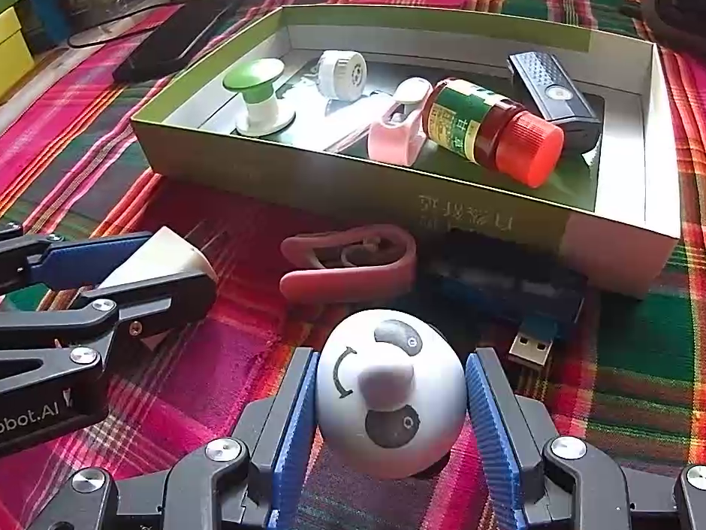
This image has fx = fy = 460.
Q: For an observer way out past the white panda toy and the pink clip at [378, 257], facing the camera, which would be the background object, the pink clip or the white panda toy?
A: the white panda toy
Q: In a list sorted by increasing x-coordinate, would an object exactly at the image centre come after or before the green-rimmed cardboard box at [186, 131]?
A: after
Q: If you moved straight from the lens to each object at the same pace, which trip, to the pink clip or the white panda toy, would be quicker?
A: the white panda toy
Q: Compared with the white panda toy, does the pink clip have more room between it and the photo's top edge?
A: no
